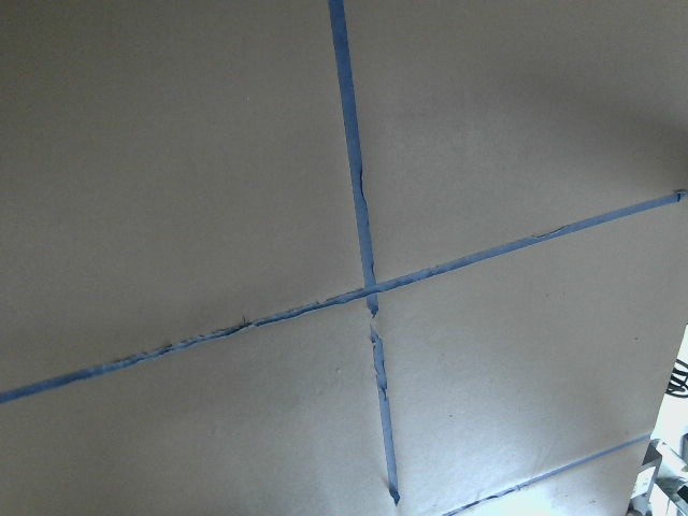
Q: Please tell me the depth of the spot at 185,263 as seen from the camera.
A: ~14.5 inches
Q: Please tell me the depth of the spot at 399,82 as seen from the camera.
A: ~14.0 inches
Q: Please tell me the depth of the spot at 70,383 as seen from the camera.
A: ~15.2 inches
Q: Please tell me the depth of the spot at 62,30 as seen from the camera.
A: ~11.0 inches
